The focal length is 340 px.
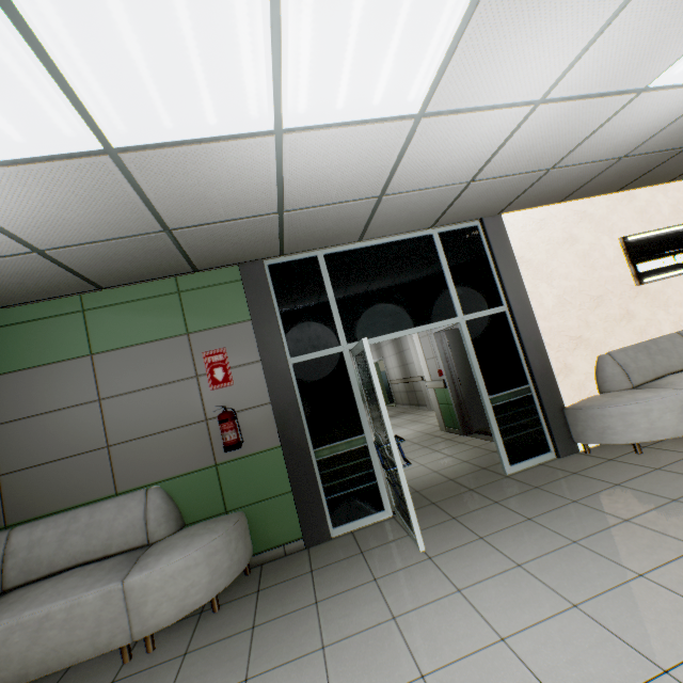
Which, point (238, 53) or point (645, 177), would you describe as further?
point (645, 177)

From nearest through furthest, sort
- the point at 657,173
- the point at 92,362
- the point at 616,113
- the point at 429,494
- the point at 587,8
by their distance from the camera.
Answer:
the point at 587,8 → the point at 616,113 → the point at 92,362 → the point at 429,494 → the point at 657,173

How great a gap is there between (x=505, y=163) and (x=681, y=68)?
4.26 ft

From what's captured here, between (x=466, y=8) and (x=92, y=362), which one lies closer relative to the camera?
(x=466, y=8)

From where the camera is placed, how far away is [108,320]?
3.77 m

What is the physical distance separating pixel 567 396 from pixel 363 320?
2.87 m

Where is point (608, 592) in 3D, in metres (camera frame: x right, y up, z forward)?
(1.62, -1.52, 2.06)

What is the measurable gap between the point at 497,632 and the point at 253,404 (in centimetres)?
286

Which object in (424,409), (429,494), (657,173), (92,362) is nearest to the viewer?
(92,362)

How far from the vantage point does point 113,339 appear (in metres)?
3.75

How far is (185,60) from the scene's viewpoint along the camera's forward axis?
1.62 metres

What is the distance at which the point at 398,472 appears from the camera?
3.10 metres

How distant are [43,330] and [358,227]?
360 centimetres

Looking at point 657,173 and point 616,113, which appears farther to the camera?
point 657,173

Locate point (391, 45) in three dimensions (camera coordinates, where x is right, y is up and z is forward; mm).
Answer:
(264, 1575, 1816)

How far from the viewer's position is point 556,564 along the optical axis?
243 centimetres

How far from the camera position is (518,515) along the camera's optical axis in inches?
126

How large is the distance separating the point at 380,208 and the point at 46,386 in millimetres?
3975

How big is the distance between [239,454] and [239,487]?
0.35 metres

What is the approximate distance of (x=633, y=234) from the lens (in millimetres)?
5008

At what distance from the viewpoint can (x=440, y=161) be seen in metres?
3.04

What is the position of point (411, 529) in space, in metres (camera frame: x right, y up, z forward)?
(0.67, -1.81, 3.28)

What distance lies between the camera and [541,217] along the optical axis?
15.9ft
